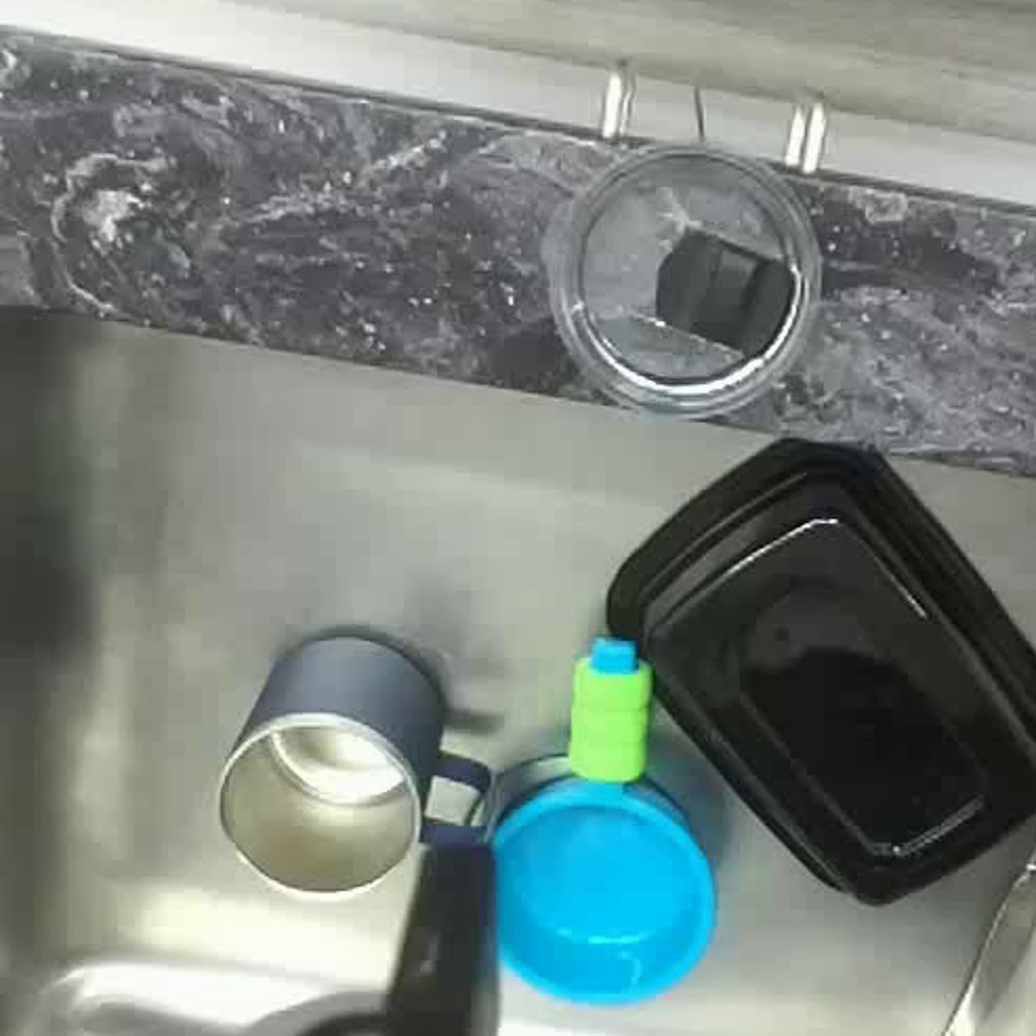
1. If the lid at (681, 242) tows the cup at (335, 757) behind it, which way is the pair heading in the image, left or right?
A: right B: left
A: right
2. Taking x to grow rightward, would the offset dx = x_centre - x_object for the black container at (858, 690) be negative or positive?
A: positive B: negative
B: negative
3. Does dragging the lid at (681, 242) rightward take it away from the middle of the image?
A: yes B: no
A: yes
